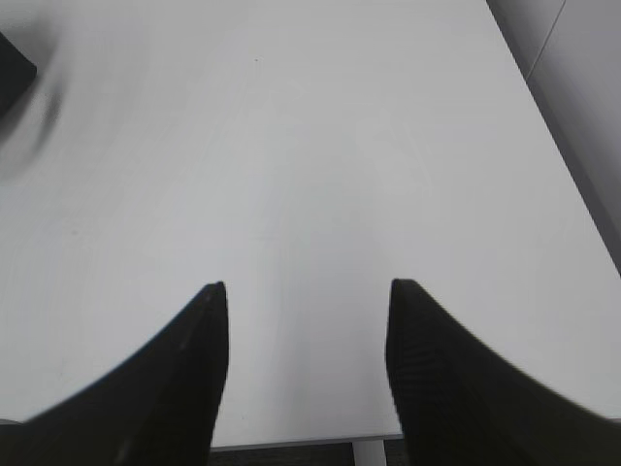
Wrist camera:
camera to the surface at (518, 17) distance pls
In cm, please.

Around 64.9 cm.

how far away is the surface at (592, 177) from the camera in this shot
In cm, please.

Its depth is about 53.0 cm.

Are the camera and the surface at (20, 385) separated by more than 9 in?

yes

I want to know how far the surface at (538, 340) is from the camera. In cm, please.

34.4 cm from the camera.

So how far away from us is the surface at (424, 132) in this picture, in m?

Around 0.462 m.

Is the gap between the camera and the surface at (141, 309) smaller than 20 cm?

no

